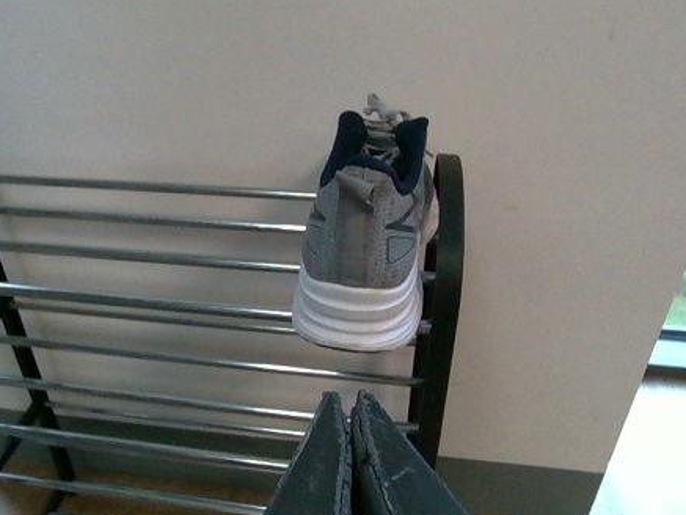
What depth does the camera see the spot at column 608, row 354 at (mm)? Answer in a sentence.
The estimated depth of the spot at column 608, row 354 from the camera is 687 millimeters.
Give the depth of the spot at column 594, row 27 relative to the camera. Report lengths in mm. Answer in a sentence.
The spot at column 594, row 27 is at a depth of 503 millimeters.
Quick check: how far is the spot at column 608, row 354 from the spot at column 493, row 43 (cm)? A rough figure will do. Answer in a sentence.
The spot at column 608, row 354 and the spot at column 493, row 43 sit about 36 centimeters from each other.
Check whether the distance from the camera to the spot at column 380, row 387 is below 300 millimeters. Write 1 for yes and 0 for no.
0
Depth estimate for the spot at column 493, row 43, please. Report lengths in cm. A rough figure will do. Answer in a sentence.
The spot at column 493, row 43 is at a depth of 51 centimeters.
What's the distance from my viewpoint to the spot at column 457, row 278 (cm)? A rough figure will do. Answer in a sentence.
Along the camera's viewing axis, the spot at column 457, row 278 is 41 centimeters out.
